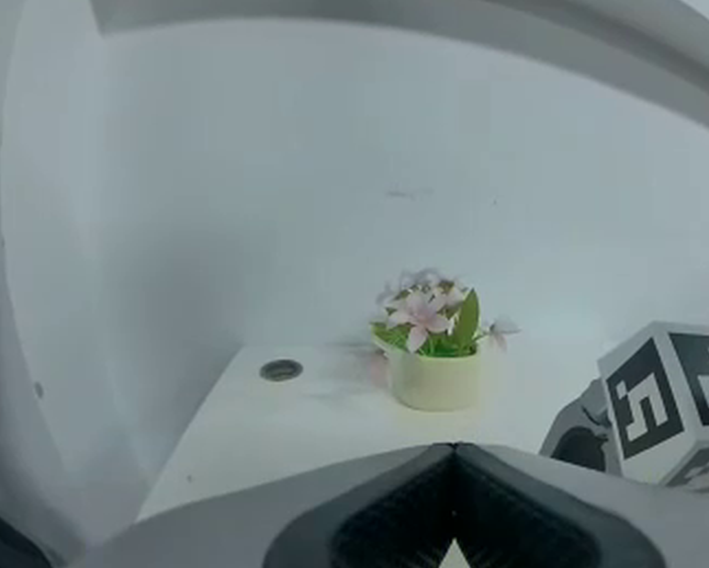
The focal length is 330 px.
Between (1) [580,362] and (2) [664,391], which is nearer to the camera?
(2) [664,391]

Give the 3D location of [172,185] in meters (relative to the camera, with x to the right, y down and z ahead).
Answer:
(-0.321, -0.167, 0.564)

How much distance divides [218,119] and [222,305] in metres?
0.321

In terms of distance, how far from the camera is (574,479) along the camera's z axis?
0.067m

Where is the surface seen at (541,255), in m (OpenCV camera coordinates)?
(0.362, -0.059, 0.577)

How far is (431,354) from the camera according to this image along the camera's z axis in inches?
16.89

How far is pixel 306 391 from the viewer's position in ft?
1.608

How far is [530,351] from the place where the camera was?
0.577m

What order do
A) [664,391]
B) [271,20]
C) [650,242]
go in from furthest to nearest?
[650,242], [271,20], [664,391]

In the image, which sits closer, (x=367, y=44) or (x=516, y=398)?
(x=516, y=398)

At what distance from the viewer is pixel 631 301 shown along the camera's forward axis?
597mm

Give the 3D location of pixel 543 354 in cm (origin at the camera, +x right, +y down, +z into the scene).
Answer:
(36.0, 14.0, 56.2)

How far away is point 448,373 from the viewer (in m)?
0.413

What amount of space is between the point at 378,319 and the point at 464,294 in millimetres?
126

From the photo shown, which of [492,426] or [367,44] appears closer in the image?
[492,426]

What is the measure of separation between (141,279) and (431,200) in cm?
55.2

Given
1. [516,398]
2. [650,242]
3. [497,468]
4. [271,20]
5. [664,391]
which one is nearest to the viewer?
[497,468]

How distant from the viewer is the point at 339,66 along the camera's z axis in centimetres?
50.4

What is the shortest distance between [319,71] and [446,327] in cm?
45.8

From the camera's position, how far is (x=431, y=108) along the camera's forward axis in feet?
1.691

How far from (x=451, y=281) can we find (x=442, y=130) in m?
0.276

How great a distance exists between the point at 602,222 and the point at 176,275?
2.759 ft

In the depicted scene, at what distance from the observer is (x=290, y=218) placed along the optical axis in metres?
0.575
